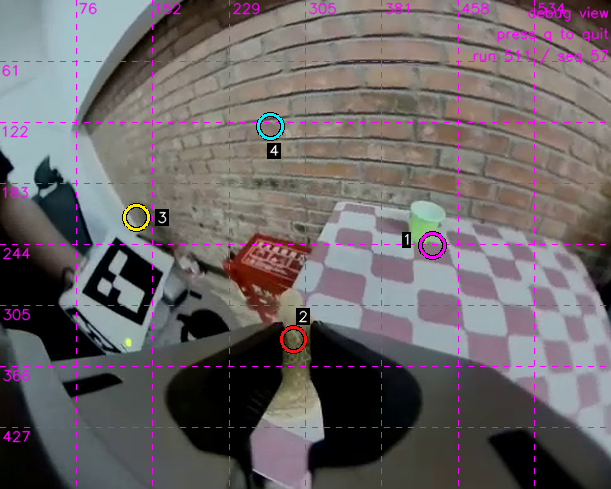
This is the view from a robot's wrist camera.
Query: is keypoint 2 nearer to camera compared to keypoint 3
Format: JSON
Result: {"answer": true}
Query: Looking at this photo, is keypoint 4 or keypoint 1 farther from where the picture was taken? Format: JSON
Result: {"answer": "keypoint 4"}
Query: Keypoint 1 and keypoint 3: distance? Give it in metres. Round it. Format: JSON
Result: {"answer_m": 2.33}
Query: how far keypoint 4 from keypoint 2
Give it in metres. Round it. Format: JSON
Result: {"answer_m": 0.57}
